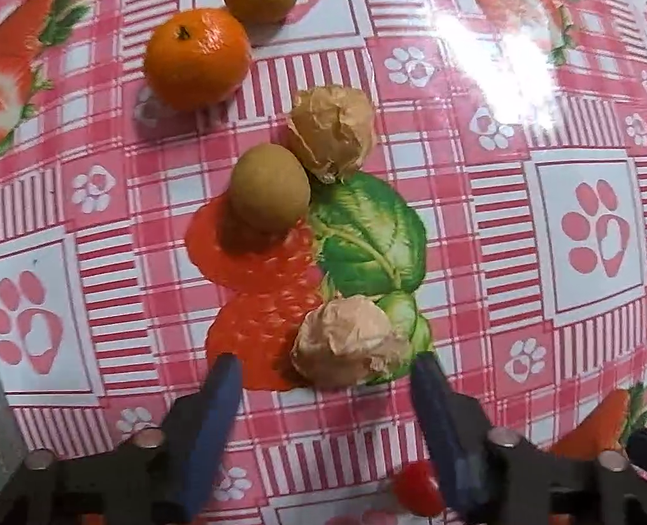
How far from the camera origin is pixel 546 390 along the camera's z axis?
14.4cm

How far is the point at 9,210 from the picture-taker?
0.425 ft

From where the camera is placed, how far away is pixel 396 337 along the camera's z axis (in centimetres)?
11.9

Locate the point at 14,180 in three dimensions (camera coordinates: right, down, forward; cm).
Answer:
(-13.5, -3.6, 12.9)

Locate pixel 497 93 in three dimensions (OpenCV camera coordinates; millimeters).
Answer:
(72, -70, 141)

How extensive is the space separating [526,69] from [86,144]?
0.188 m

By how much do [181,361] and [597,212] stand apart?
0.186 m

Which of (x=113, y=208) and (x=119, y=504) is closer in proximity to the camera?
(x=119, y=504)

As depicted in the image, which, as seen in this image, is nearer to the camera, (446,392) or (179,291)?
(446,392)

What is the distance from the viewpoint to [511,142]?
142 millimetres

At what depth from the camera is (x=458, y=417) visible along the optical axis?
8.6 centimetres

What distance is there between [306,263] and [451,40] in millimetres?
111

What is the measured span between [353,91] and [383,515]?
6.57 inches

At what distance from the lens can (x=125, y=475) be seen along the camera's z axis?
2.45 inches

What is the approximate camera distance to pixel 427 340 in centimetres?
14.1

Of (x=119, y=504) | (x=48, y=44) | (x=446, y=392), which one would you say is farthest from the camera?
(x=48, y=44)

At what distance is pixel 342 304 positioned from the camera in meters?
0.122
